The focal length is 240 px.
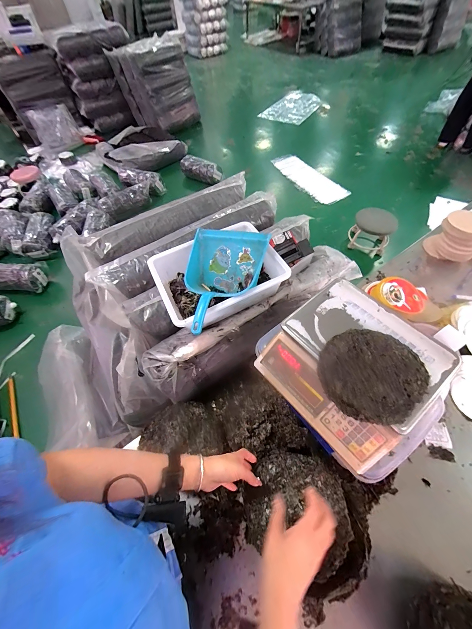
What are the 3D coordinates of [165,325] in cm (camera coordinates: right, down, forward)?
(-22.5, 3.6, 77.5)

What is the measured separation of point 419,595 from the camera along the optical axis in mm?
529

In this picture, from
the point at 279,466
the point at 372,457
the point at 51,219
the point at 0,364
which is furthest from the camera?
the point at 51,219

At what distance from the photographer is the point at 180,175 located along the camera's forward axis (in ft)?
7.84

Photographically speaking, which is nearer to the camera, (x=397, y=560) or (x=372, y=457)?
(x=372, y=457)

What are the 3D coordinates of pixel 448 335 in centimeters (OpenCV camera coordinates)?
(65.2, 6.4, 74.8)

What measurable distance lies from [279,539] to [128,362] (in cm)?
51.0

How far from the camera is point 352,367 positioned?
48.4 centimetres

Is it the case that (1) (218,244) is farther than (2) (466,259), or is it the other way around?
(2) (466,259)

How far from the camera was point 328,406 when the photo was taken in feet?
1.73

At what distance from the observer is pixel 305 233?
0.93 m

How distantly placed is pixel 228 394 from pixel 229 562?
381 mm

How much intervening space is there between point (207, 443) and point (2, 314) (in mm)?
1859

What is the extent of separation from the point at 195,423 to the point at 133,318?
0.36 metres

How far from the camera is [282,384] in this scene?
1.919 feet

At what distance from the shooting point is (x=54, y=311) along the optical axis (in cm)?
184.3

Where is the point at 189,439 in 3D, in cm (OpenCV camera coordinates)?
(-12.0, 32.4, 63.2)

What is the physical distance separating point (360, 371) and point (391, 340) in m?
0.11

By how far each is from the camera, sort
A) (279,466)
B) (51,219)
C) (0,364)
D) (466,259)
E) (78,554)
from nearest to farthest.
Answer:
(78,554), (279,466), (466,259), (0,364), (51,219)

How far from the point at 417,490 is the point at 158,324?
838 mm

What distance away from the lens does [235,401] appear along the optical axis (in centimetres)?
68.0

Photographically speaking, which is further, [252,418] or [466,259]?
[466,259]

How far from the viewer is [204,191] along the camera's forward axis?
104.6cm
